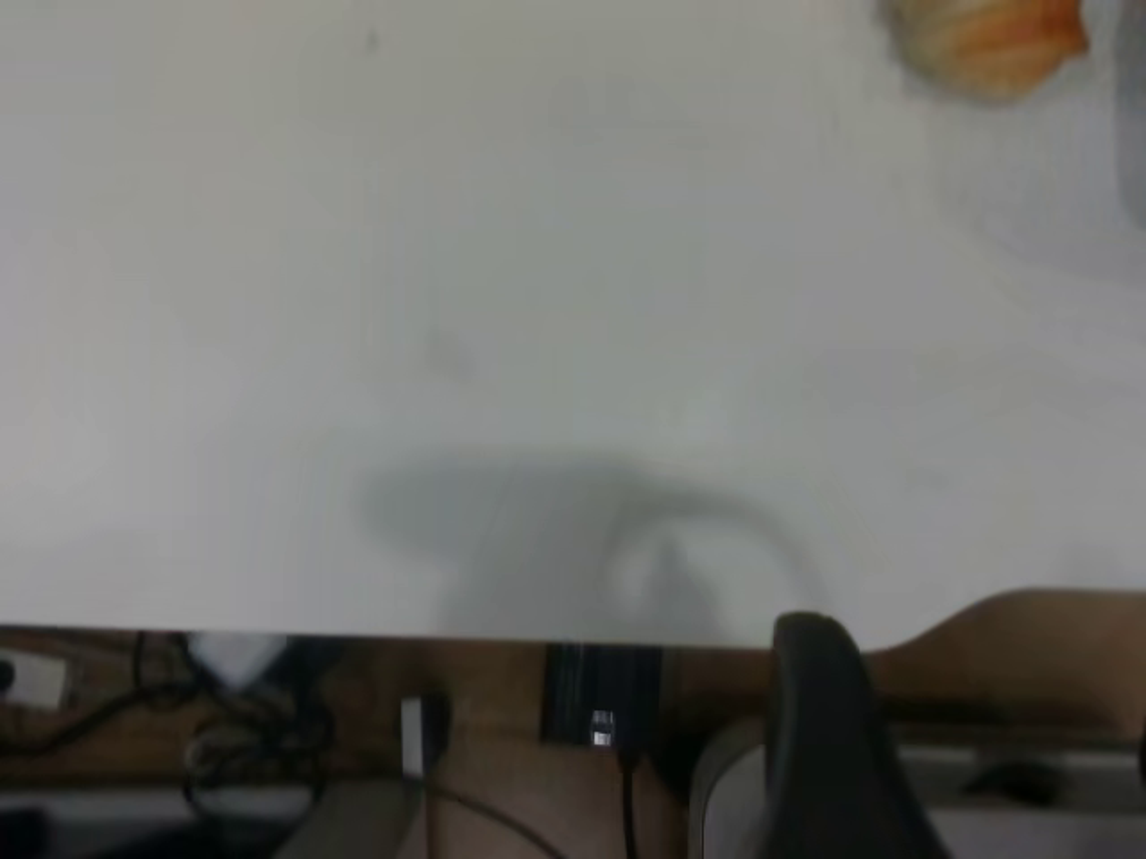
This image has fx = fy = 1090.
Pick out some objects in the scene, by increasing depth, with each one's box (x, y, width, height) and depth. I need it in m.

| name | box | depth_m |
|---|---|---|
| orange striped seashell | [892, 0, 197, 100] | 0.352 |
| white power strip | [0, 648, 70, 62] | 1.157 |
| black cable | [131, 632, 68, 80] | 1.173 |
| black cable | [0, 684, 186, 75] | 1.176 |
| black cable | [175, 637, 160, 181] | 1.182 |
| black cable | [620, 753, 19, 106] | 1.196 |

